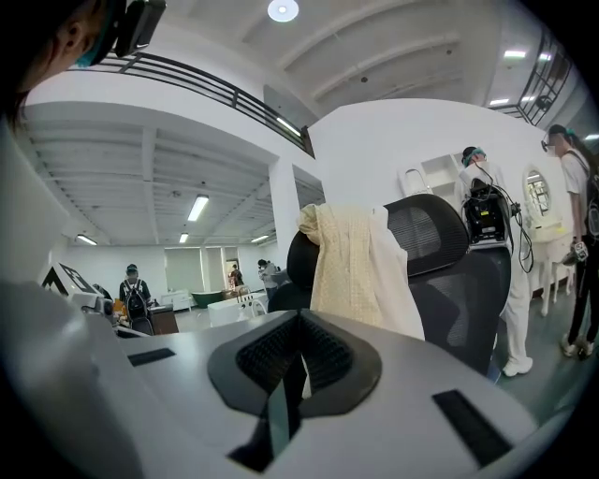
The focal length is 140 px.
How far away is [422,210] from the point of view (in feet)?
0.72

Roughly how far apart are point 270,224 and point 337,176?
10.601 feet

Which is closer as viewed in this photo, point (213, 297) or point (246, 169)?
point (246, 169)

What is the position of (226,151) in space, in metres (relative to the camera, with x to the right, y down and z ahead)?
(-0.988, -1.181, 1.562)

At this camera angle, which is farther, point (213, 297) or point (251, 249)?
point (251, 249)

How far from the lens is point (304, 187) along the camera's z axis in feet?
8.86

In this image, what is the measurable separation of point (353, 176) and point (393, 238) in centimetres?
206.7

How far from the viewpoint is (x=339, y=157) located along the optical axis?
2.09 m

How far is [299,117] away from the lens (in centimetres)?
321.0

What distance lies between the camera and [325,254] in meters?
0.23

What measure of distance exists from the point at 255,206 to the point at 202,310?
14.776 ft

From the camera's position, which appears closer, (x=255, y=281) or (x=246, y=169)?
(x=246, y=169)

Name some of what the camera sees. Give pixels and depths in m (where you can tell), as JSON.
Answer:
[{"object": "pale yellow garment", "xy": [360, 267], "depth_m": 0.210}, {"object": "black mesh office chair", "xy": [449, 239]}]

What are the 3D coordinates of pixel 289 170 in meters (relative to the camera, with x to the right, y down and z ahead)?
(-0.144, -0.895, 1.705)

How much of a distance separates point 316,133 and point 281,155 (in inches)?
54.57

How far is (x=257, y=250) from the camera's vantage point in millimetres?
5900

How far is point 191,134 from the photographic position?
3.171ft

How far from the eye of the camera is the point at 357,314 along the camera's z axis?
7.24 inches
